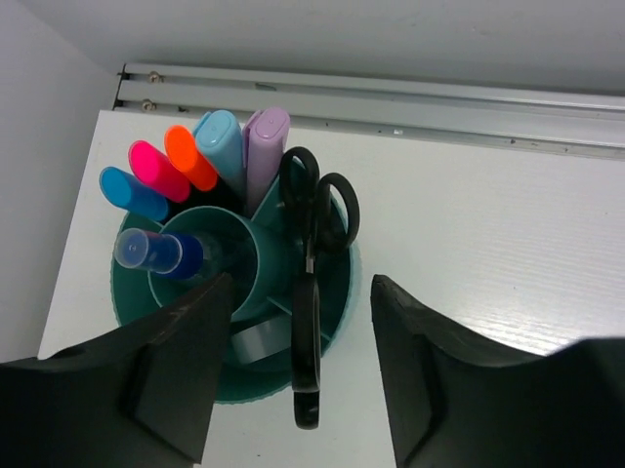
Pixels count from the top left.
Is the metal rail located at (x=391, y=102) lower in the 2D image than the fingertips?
no
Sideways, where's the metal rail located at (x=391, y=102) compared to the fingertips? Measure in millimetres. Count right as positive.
70
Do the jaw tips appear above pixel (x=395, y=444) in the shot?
yes
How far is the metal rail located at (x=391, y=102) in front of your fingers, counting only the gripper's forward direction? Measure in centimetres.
21.0
